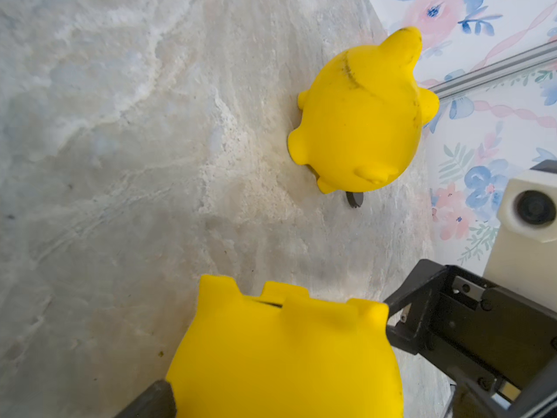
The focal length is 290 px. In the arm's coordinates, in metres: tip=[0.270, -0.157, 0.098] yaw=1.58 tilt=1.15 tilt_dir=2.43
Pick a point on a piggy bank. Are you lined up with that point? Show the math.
Piggy bank: pixel (366, 107)
Spot straight below the gripper: (315, 391)
Error right in the image ≈ 0.080 m
Error up in the image ≈ 0.155 m
Image right, in the arm's axes = (cos(yaw), sin(yaw)) = (cos(1.58), sin(1.58)) = (-0.009, 1.000)
Image up, in the arm's axes = (-sin(yaw), cos(yaw)) = (-1.000, -0.009)
Move = error right × image right + error up × image up = 0.080 × (-0.009, 1.000) + 0.155 × (-1.000, -0.009) = (-0.156, 0.079) m
Goal = tip + move = (0.270, -0.157) + (-0.156, 0.079) = (0.114, -0.078) m
Length of the move = √((-0.156)² + 0.079²) = 0.175 m
Lined up (within 0.02 m)? 0.175 ≥ 0.02, so no
